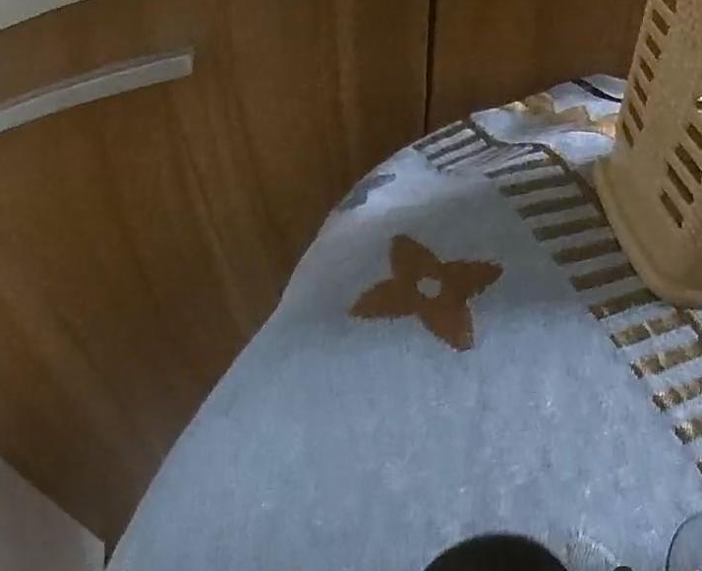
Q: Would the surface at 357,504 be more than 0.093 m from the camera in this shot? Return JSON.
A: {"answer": true}
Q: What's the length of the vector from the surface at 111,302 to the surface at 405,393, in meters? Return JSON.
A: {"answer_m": 0.267}
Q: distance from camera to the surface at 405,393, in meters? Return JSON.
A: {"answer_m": 0.149}
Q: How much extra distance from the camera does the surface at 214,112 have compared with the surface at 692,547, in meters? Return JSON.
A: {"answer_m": 0.162}
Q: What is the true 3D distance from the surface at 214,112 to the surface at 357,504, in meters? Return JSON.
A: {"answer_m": 0.207}
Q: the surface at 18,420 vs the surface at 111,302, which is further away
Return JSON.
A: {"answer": "surface at 18,420"}
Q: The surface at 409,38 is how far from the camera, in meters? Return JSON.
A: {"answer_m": 0.258}
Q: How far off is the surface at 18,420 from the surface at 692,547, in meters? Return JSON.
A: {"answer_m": 0.487}
